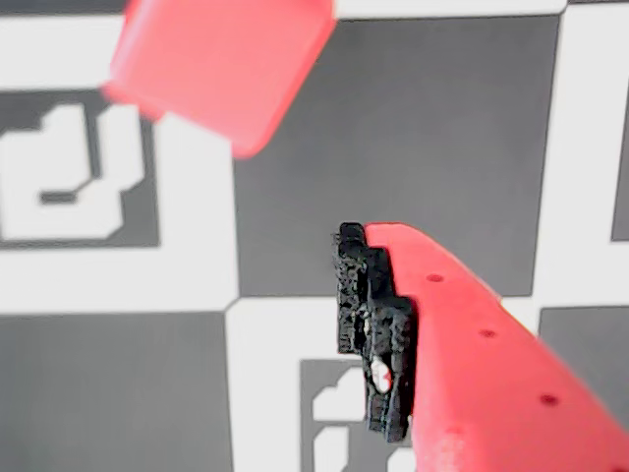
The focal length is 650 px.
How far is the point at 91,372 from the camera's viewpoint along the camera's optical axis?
0.135 m

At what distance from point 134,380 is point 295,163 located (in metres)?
0.060

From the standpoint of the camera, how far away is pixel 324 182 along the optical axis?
116mm

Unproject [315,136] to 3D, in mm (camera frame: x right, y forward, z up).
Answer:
(-4, 112, 17)

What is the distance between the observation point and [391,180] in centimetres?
11.6

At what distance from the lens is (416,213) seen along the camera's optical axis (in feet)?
0.390

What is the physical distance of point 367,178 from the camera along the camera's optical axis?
0.380ft

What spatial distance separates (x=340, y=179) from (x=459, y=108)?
0.024 metres

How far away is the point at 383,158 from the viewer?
0.114 meters

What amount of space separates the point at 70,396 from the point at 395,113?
9.3 centimetres

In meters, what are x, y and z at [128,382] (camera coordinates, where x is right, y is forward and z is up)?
(-0.045, 0.136, -0.032)

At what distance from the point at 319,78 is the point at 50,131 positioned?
49 mm

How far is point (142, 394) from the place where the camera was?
5.40 inches

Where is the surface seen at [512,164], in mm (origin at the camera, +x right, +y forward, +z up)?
(32, 115, 12)

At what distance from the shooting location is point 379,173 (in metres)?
0.115

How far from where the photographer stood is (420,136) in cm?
11.2
